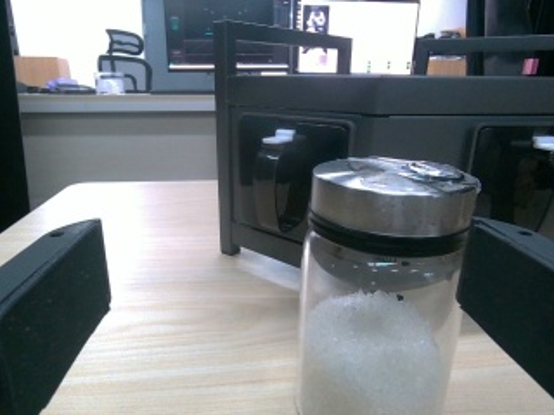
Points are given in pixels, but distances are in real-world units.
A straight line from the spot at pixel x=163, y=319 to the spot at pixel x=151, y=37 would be 2821 millimeters long.
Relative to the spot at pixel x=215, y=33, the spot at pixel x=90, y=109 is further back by 1212 millimeters.
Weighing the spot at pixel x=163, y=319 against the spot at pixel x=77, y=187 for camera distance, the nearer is the spot at pixel x=163, y=319.
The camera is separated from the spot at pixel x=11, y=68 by 1161 millimeters.
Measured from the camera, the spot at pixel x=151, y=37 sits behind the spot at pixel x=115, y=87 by 1042 millimeters.
